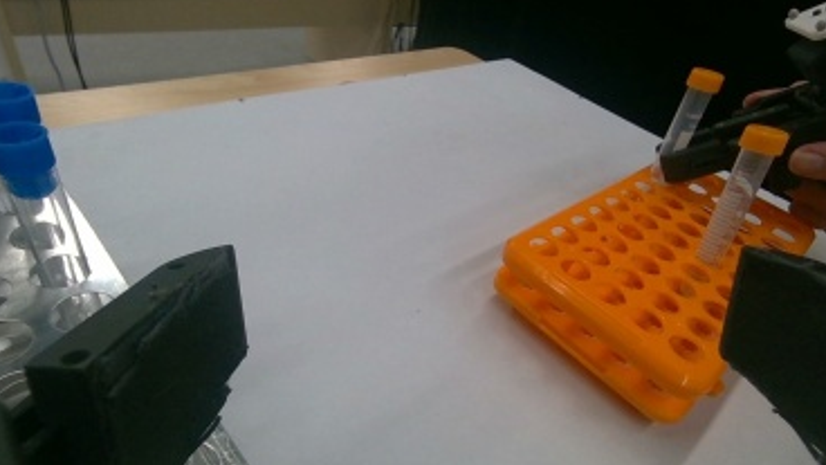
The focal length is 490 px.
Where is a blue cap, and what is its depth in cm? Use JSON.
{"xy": [16, 142], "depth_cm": 14.7}
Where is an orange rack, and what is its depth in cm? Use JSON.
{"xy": [604, 279], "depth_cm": 26.8}
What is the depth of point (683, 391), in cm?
22.3
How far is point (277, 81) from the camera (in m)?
0.531
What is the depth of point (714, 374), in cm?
22.9
